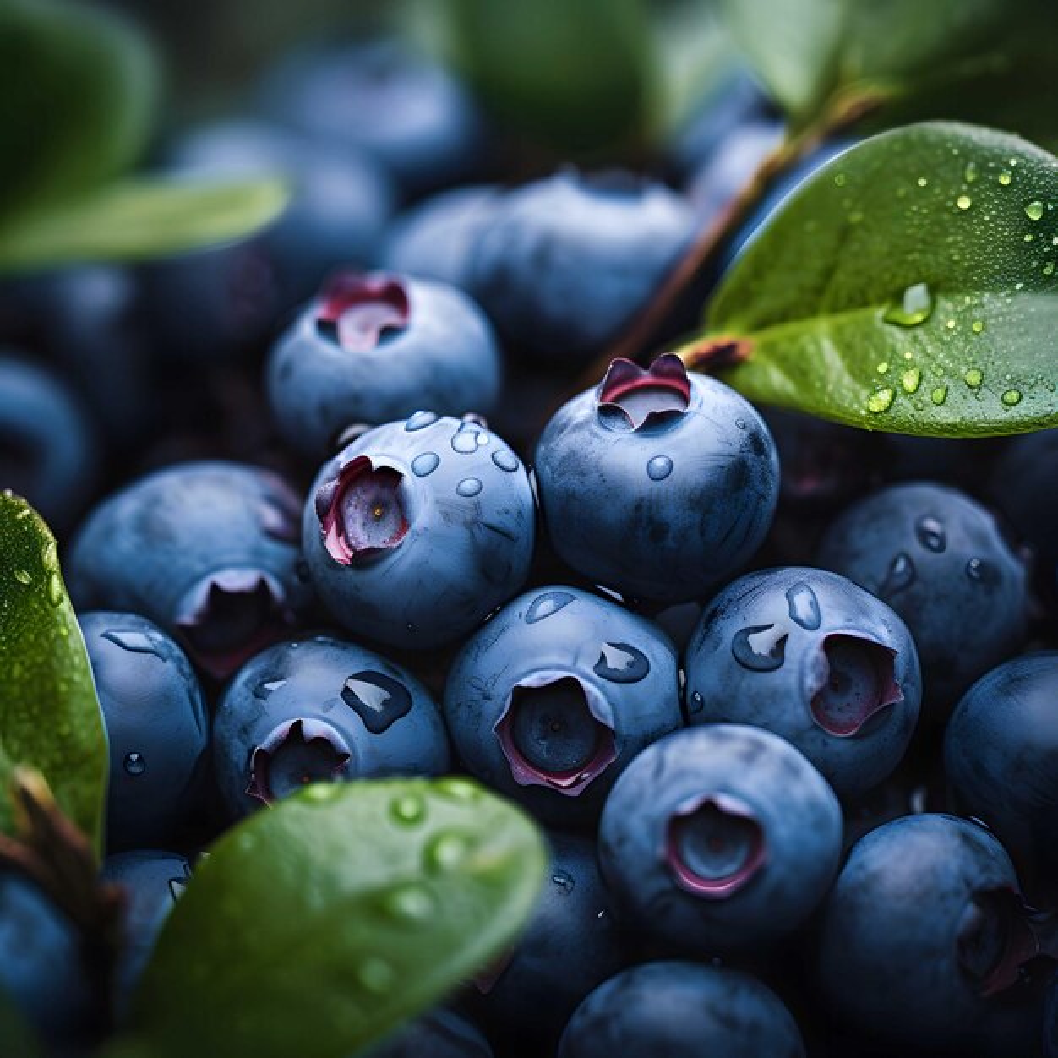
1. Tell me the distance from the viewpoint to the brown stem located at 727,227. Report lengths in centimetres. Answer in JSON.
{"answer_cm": 13.9}
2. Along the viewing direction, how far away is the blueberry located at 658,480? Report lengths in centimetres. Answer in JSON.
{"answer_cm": 11.1}
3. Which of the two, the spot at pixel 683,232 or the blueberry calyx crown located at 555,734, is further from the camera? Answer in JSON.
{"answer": "spot at pixel 683,232"}
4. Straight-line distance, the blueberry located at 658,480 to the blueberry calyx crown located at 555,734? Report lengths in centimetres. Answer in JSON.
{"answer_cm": 1.6}
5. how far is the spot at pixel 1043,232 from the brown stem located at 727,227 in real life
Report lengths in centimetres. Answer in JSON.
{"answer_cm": 2.7}
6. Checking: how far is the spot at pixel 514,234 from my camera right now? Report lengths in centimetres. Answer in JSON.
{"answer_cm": 13.6}
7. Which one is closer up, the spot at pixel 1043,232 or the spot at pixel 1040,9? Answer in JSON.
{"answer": "spot at pixel 1043,232"}
